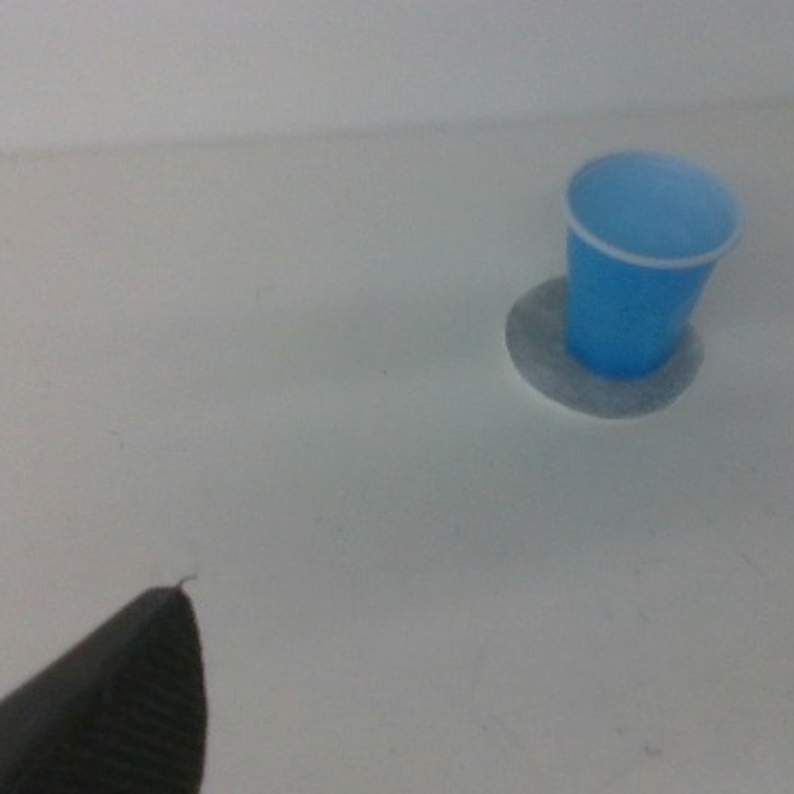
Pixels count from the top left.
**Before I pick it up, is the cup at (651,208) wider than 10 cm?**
No

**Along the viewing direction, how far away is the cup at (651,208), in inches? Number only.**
16.7

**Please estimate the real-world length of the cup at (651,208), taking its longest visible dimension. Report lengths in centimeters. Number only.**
9.2

